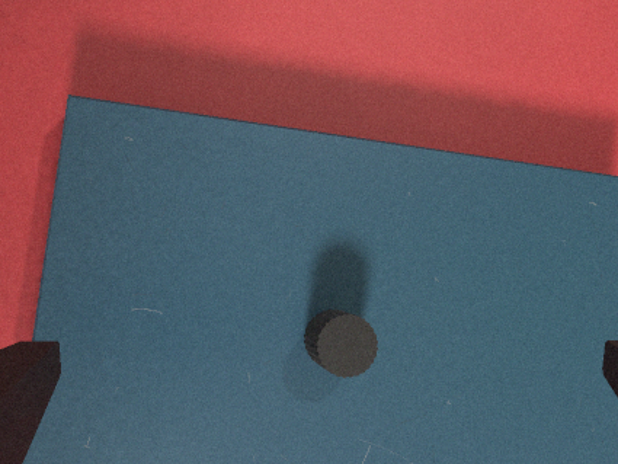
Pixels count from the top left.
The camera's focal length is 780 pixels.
Operator: I'm wondering how far the box located at [297, 234] is from the cap located at [340, 342]. Give it in millimeters. Answer in a sentence.
Robot: The distance of the cap located at [340, 342] from the box located at [297, 234] is about 38 millimetres.
Operator: I'm wondering how far the point at [343, 413] is from the point at [541, 37]. Give it in millimeters. Answer in a sentence.
Robot: The distance of the point at [541, 37] from the point at [343, 413] is about 156 millimetres.
Operator: I'm wondering how far the point at [144, 346] is from the point at [271, 198]. Give it in millimeters. Answer in a sentence.
Robot: The distance of the point at [271, 198] from the point at [144, 346] is about 59 millimetres.
Operator: I'm wondering how far the point at [547, 424] is from the point at [34, 22]. Give it in millimeters. Answer in a sentence.
Robot: The distance of the point at [34, 22] from the point at [547, 424] is about 214 millimetres.
Operator: How far away does the cap located at [340, 342] sit from the point where this was shot, in millimeters? Answer in a sentence.
Robot: The camera sees the cap located at [340, 342] at a depth of 228 millimetres.
